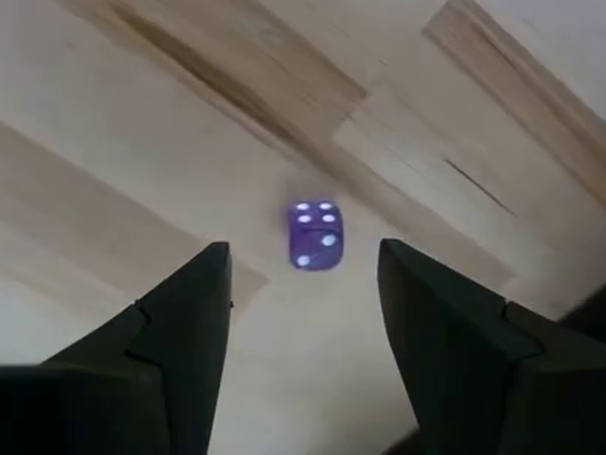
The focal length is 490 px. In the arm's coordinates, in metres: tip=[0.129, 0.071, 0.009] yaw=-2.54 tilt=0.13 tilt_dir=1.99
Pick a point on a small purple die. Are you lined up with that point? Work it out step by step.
Small purple die: at (317, 225)
Spot straight below the gripper: (315, 244)
Error right in the image ≈ 0.001 m
Error up in the image ≈ 0.004 m
Image right, in the arm's axes = (cos(yaw), sin(yaw)) = (cos(-2.54), sin(-2.54)) = (-0.824, -0.566)
Image up, in the arm's axes = (-sin(yaw), cos(yaw)) = (0.566, -0.824)
Move = error right * image right + error up * image up = 0.001 * (-0.824, -0.566) + 0.004 * (0.566, -0.824) = (0.001, -0.004) m
Goal = tip + move = (0.129, 0.071) + (0.001, -0.004) = (0.130, 0.067) m
Distance to move = sqrt(0.001^2 + (-0.004)^2) = 0.004 m
Lined up (within 0.02 m)? 0.004 < 0.02, so yes
